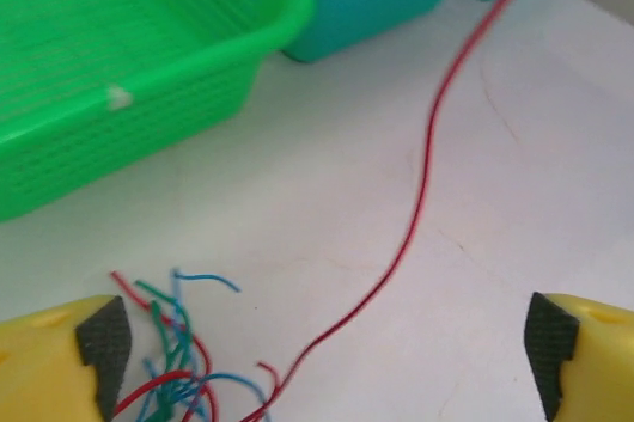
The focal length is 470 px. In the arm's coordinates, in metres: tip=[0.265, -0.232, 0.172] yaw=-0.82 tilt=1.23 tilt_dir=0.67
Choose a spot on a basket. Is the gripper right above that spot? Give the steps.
Basket: at (110, 19)
Where the gripper would land: below the image
Offset right in the image ≈ -0.148 m
Offset up in the image ≈ 0.296 m
Image right, in the arm's axes = (cos(yaw), sin(yaw)) = (cos(-0.82), sin(-0.82)) = (0.682, -0.731)
Image up, in the arm's axes = (-sin(yaw), cos(yaw)) = (0.731, 0.682)
Move = offset right × image right + offset up × image up = -0.148 × (0.682, -0.731) + 0.296 × (0.731, 0.682) = (0.115, 0.310) m
Target = tip + move = (0.265, -0.232) + (0.115, 0.310) = (0.380, 0.078) m
Distance to move = √(0.115² + 0.310²) = 0.331 m
Lined up (within 0.02 m)? 0.331 ≥ 0.02, so no
